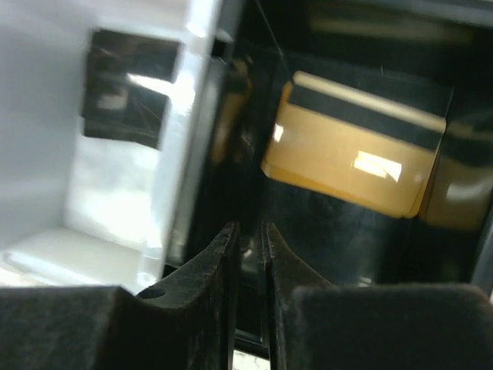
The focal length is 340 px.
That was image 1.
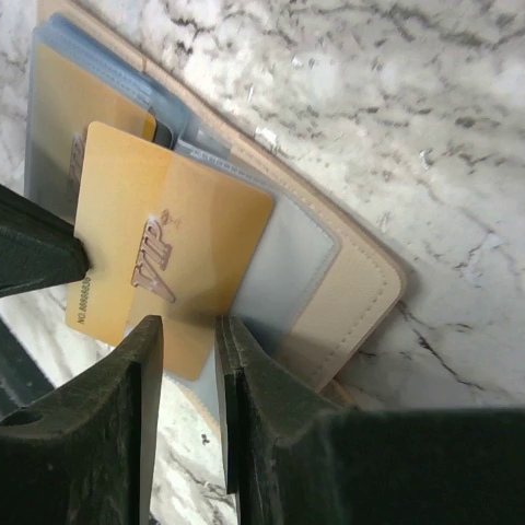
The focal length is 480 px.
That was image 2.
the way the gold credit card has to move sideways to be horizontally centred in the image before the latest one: left.
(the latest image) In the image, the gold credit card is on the left.
